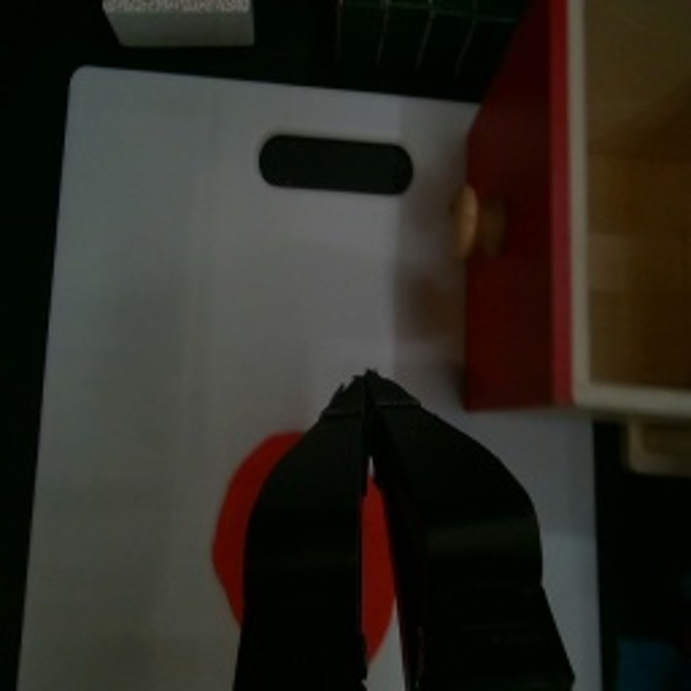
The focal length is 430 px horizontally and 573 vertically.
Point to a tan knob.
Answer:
[473,211]

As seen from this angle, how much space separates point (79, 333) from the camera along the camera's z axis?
0.681ft

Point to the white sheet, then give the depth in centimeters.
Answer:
(163, 325), 21.1 centimeters

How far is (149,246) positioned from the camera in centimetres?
21.5

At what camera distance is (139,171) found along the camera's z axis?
219mm

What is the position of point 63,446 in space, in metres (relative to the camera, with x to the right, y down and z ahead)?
(-0.136, 0.037, 0.201)

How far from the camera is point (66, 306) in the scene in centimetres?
20.9

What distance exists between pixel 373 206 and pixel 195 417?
0.400 ft

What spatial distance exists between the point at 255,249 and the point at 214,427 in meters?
0.07

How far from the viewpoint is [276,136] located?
0.23 meters

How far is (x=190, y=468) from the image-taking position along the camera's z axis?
0.20 meters

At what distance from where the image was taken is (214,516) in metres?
0.20

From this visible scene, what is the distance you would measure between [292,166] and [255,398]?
0.09 meters

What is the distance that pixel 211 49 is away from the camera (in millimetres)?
236

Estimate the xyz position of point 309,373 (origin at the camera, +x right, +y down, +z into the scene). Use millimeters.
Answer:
(-19, 11, 213)

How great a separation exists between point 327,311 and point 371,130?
79mm
